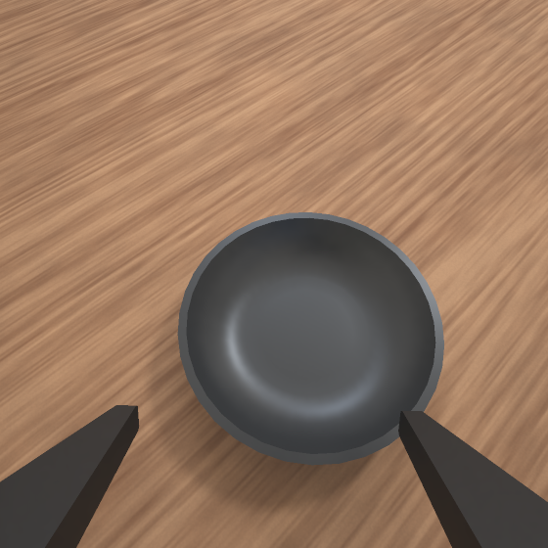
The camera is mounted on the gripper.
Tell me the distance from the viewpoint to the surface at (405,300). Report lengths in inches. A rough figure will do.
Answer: 6in.
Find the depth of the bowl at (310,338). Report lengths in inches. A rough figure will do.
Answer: 6in.
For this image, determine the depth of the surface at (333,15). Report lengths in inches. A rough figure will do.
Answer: 10in.
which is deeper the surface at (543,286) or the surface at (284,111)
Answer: The surface at (284,111).
